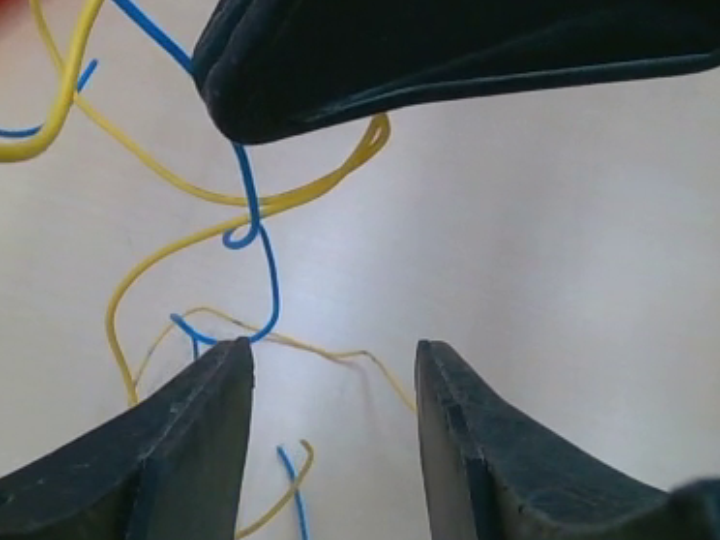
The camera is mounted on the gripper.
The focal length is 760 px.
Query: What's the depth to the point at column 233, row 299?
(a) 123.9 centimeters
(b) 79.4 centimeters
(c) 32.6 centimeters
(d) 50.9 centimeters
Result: (c)
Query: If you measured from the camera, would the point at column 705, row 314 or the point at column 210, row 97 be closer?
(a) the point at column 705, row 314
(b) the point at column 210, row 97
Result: (b)
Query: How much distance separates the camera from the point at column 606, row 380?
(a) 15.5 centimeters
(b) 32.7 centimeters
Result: (b)
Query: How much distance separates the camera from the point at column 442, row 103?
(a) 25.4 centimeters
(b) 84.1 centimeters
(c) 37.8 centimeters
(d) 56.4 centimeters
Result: (c)
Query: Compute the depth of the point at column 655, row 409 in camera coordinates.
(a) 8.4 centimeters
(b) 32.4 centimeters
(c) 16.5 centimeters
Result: (b)
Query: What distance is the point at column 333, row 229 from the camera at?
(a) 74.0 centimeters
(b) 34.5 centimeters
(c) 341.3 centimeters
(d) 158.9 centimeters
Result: (b)
